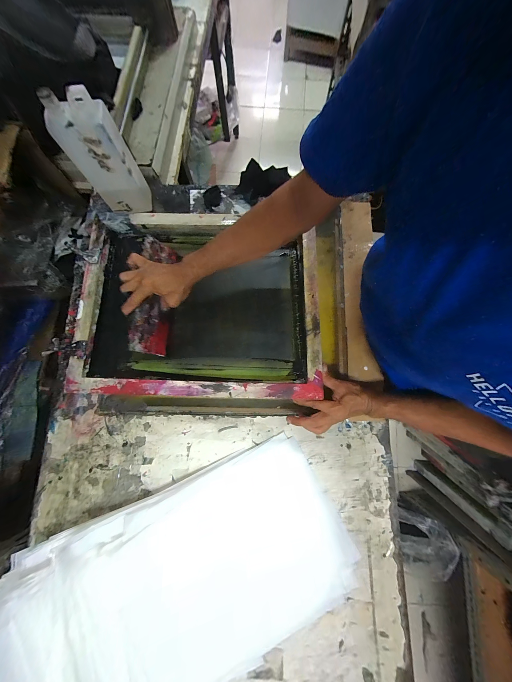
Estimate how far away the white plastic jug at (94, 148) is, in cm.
45.2
